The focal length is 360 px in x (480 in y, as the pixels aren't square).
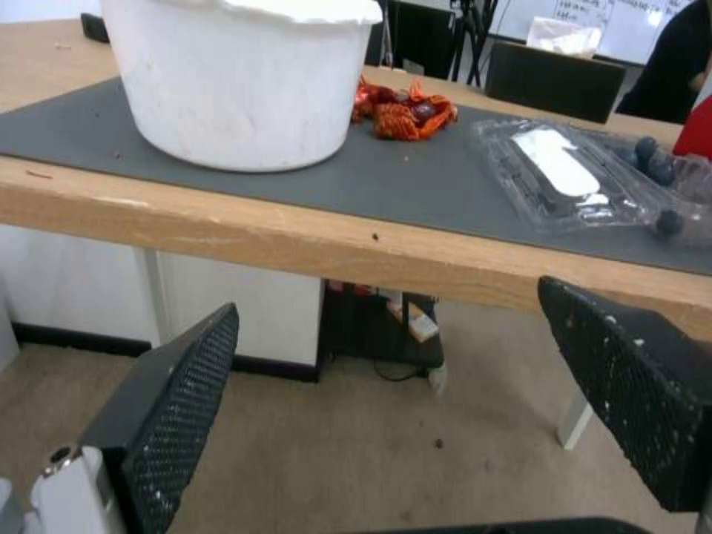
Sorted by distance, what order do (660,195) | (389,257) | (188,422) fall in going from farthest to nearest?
(660,195) > (389,257) > (188,422)

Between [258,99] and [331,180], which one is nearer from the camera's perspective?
[258,99]

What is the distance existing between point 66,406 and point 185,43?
1.12 m

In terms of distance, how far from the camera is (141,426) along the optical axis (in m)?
0.07

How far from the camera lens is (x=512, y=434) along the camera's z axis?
3.741ft

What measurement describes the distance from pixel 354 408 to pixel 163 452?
42.96 inches

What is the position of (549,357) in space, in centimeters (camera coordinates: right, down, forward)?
(76.1, 25.4, 142.2)

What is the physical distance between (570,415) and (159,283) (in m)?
1.24

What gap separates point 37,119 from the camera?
0.940ft

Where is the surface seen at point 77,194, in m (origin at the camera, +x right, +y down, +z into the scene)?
(-0.169, -0.035, 0.218)

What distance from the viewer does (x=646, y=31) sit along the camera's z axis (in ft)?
7.97

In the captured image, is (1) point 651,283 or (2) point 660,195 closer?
(1) point 651,283

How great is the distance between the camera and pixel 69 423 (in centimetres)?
96.9

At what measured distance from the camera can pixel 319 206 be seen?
0.25 meters

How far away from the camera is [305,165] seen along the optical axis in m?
0.29

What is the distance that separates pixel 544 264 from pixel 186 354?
0.740ft

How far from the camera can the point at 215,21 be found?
210mm

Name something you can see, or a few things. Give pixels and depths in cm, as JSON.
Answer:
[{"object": "lid", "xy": [557, 173], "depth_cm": 29.8}, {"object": "mat", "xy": [90, 135], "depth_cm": 28.1}]
